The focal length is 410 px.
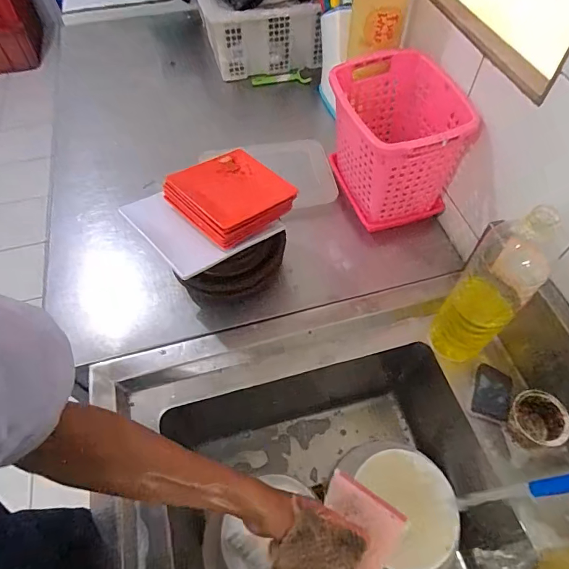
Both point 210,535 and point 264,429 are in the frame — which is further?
point 264,429

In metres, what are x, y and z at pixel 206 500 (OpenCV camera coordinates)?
(-0.082, 0.227, 0.440)

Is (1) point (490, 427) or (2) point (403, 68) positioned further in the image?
(2) point (403, 68)

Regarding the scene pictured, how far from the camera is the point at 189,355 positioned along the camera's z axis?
0.676 metres

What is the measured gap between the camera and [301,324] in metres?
0.702

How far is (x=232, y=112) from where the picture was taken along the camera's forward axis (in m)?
1.234

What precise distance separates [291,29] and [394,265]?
0.648 meters

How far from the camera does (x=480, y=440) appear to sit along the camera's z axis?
0.624 m

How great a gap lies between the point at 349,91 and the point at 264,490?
0.678 metres

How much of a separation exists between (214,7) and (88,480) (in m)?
1.181

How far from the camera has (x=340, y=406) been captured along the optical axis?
874 mm

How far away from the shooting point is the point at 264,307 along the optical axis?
2.396 feet

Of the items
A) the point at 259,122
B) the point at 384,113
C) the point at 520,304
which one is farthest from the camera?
the point at 259,122

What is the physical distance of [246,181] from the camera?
0.635m

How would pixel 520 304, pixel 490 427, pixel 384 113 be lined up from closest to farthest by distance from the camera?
1. pixel 520 304
2. pixel 490 427
3. pixel 384 113

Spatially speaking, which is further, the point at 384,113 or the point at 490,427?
the point at 384,113

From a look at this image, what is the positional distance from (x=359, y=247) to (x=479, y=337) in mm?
304

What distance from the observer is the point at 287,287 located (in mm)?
747

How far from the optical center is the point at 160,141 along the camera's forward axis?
4.721 ft

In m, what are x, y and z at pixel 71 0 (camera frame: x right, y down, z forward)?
(-1.096, -1.464, 2.095)

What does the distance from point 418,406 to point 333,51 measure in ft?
2.844

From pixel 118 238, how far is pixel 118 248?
23mm

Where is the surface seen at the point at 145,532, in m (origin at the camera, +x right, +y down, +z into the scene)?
(-0.190, 0.338, 0.574)
